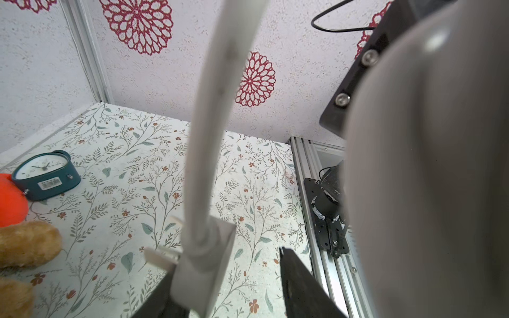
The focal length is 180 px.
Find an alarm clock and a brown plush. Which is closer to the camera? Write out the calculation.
Alarm clock: pixel (46, 175), depth ≈ 34.7 cm
Brown plush: pixel (30, 241), depth ≈ 27.1 cm
Depths: 27.1 < 34.7
Closer to the camera: brown plush
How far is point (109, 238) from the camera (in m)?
0.34
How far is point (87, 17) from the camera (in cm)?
53.4
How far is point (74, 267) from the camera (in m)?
0.30
